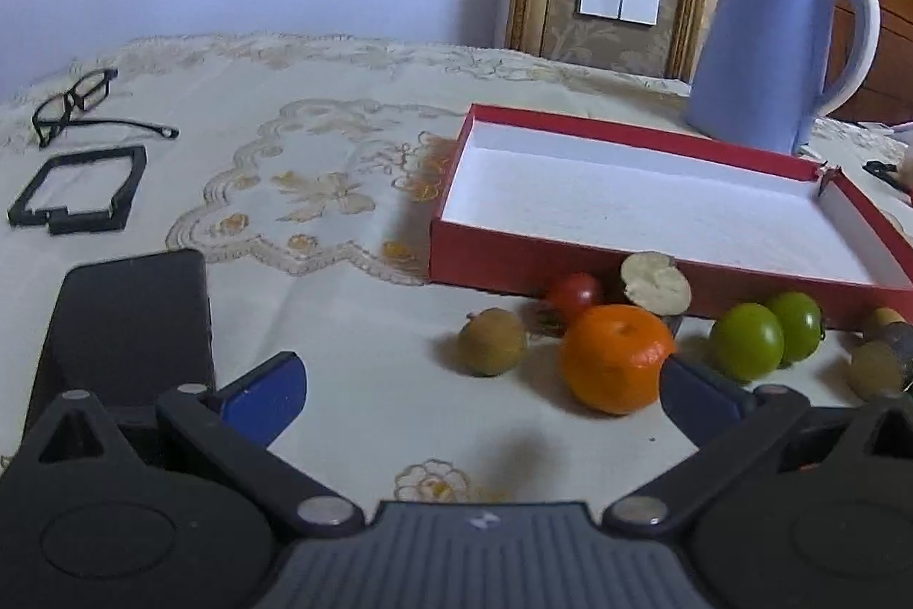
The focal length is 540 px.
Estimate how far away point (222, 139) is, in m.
0.38
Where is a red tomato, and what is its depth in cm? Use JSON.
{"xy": [575, 293], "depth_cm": 23.1}
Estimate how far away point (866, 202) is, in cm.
34.7
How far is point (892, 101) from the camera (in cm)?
114.7
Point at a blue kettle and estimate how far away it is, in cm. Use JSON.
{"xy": [780, 45], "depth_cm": 46.3}
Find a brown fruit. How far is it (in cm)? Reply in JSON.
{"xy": [492, 341], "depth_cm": 20.1}
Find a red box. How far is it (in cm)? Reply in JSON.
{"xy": [680, 210], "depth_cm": 35.8}
